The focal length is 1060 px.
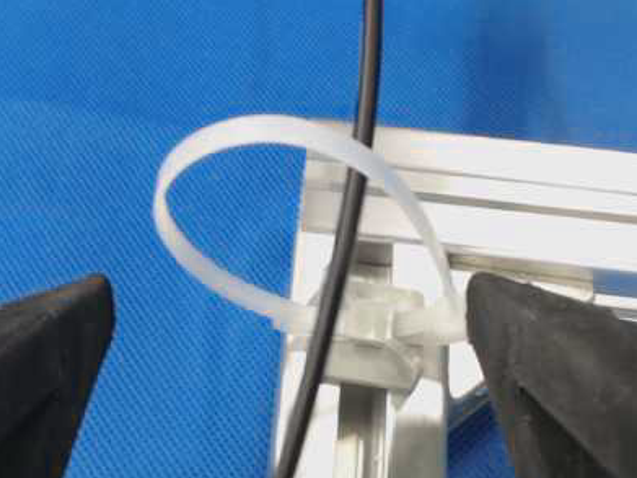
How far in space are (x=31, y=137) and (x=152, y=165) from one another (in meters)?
0.029

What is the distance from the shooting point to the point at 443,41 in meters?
0.274

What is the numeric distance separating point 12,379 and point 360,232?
3.90 inches

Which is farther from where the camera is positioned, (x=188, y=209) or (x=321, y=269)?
(x=188, y=209)

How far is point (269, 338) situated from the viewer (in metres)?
0.221

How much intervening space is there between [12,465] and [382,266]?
0.302ft

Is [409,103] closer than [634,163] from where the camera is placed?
No

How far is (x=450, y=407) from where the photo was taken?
0.188m

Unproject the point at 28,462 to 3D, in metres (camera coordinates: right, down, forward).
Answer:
(-0.034, 0.026, 0.124)

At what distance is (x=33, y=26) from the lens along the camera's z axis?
266mm

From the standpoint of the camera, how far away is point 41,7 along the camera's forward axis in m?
0.270

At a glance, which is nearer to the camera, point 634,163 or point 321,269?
point 321,269

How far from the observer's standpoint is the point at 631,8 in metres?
0.286

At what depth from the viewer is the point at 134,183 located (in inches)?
9.47

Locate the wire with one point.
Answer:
[347, 216]

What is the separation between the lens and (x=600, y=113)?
0.867ft

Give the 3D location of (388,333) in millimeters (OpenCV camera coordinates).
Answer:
(12, 16, 183)
